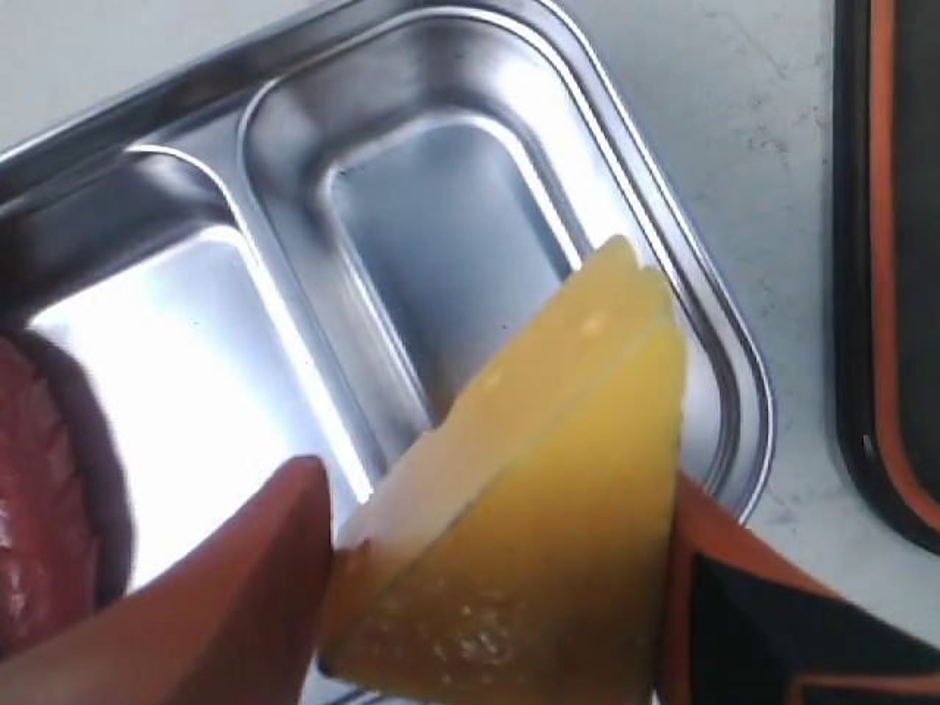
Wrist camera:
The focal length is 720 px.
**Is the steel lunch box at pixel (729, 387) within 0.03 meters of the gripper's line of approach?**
no

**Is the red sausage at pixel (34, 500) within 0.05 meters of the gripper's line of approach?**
no

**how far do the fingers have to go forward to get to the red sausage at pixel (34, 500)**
Estimated 6.4 centimeters.

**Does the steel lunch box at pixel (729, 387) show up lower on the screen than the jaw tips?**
No.

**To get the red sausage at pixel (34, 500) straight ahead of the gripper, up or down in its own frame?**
It's down in the gripper's frame.

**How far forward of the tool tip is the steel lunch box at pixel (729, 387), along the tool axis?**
Looks like 4.7 centimeters.

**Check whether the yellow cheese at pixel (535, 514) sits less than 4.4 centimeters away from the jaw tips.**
yes

